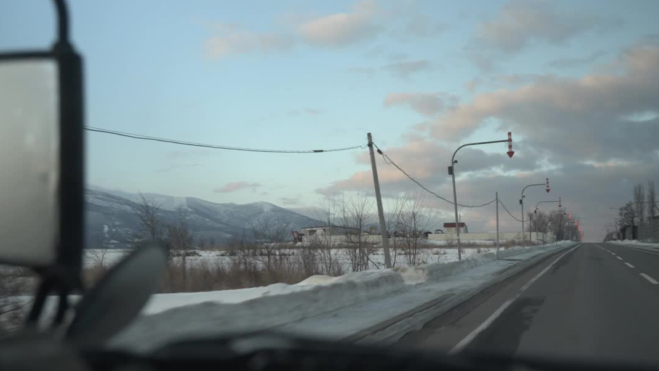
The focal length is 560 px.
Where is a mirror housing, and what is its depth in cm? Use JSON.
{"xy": [11, 159], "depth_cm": 89.7}
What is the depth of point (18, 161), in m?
0.898
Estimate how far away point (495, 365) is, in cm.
95.0
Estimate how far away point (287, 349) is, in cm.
96.0
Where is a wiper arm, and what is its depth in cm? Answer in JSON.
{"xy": [291, 360], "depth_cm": 95.8}
